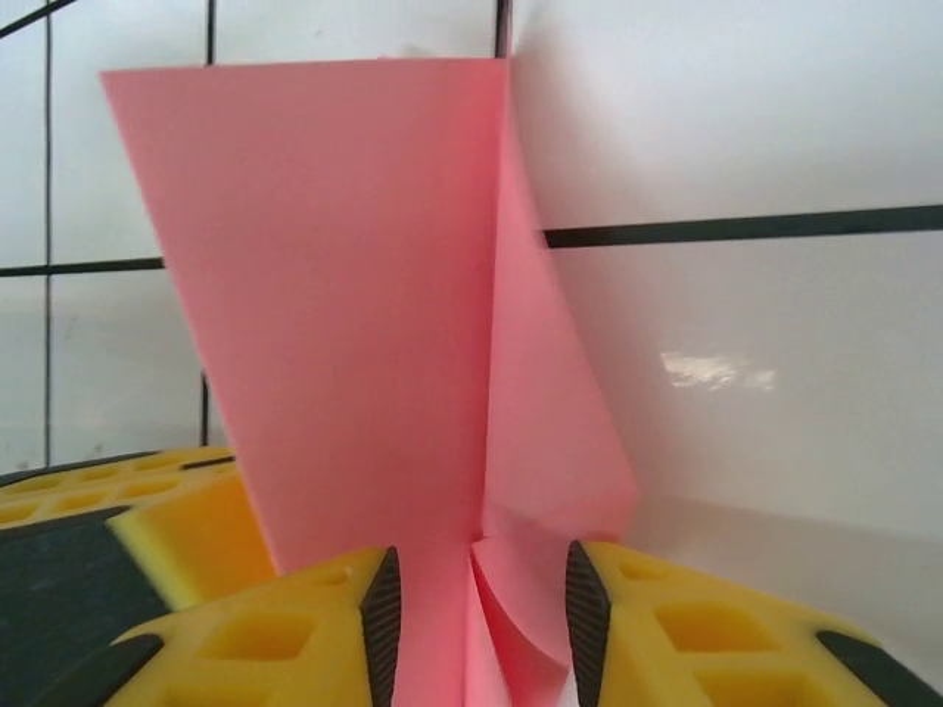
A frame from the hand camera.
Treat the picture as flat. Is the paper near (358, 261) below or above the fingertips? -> The paper near (358, 261) appears above the fingertips in the picture.
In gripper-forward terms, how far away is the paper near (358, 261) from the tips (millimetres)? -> 37mm from the fingertips.
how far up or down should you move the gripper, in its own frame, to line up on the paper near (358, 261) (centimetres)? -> You'd move 4.0cm up.
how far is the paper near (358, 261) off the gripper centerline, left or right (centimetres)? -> That's 2.3cm left.
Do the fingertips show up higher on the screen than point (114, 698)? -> Yes.
